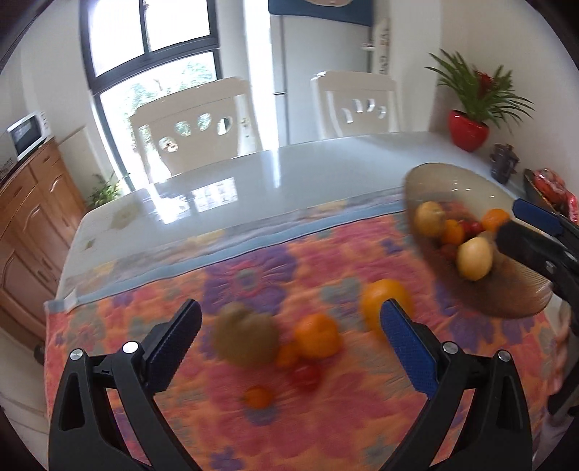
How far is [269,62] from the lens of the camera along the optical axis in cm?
77.6

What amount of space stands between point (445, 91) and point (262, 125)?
107.1 centimetres

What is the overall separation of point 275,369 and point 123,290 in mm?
227

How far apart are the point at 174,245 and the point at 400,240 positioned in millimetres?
315

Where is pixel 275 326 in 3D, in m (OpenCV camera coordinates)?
(-0.012, 0.071, 0.174)

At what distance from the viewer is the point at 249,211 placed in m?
0.342

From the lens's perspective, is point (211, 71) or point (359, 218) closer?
point (359, 218)

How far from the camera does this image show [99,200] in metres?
1.216

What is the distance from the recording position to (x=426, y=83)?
0.517 m

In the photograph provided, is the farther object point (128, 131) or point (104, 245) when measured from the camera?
point (128, 131)

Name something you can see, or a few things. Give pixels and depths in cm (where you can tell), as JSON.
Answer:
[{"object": "white counter", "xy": [289, 173], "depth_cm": 41.3}, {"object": "small orange fruit", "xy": [257, 396], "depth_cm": 14.8}, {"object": "flowered cloth", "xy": [253, 268], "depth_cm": 25.3}, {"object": "yellow apple", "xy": [474, 259], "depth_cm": 19.6}, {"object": "small red tomato", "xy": [306, 374], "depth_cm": 15.8}, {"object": "red-potted plant", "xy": [468, 130]}]

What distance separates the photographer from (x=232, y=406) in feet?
0.511

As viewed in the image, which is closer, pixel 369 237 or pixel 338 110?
pixel 369 237

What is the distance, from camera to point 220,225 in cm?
32.4

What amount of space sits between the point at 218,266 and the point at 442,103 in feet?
2.765

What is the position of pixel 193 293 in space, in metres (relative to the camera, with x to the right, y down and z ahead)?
(-0.110, 0.062, 0.233)

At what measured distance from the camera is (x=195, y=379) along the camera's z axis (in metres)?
0.171

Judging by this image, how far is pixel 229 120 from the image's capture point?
57.1cm
